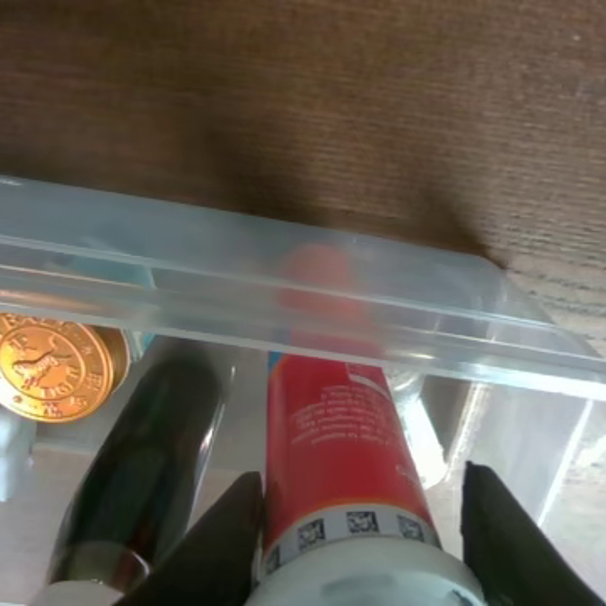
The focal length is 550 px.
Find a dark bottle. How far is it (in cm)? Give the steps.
Position in the image: (145, 463)
Edge pixels: (100, 450), (195, 500)
Size in pixels = sqrt((195 - 100)**2 + (500 - 450)**2) = 107 px
Physical size ~ 3.2 cm
Distance = focal length * physical size / size in pixels = 550 * 3.2 / 107 = 16.4 cm
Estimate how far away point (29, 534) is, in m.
0.250
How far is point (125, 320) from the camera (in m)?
0.096
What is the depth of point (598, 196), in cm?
19.0
